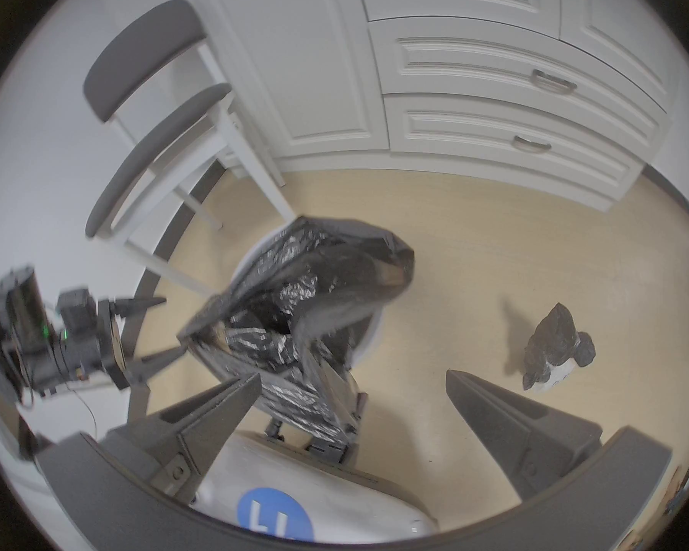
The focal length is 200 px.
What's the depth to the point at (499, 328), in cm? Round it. 35 cm from the camera.
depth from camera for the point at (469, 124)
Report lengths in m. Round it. Approximately 0.37 m.
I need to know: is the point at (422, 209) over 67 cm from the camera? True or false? false
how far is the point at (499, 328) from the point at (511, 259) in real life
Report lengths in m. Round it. About 0.18 m.
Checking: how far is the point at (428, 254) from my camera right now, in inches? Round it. 18 in, roughly.
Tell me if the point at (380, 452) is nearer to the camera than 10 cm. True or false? false
